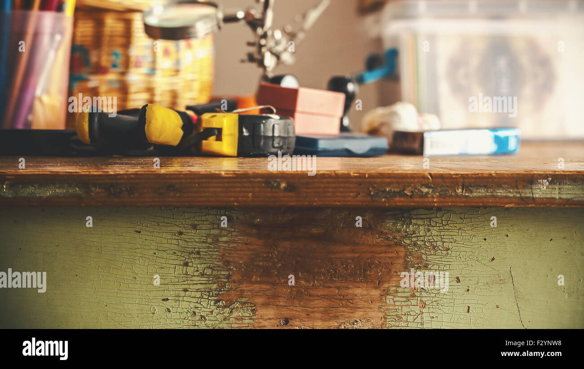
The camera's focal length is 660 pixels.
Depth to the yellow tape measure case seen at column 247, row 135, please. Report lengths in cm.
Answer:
Approximately 50.6 centimeters.
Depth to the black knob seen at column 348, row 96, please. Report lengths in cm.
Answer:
Approximately 69.3 centimeters.
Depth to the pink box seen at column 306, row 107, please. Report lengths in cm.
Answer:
Approximately 59.8 centimeters.
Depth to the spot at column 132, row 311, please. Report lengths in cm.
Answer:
Approximately 44.7 centimeters.
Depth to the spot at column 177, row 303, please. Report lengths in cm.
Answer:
Approximately 44.7 centimeters.
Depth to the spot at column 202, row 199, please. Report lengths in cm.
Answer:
Approximately 42.8 centimeters.
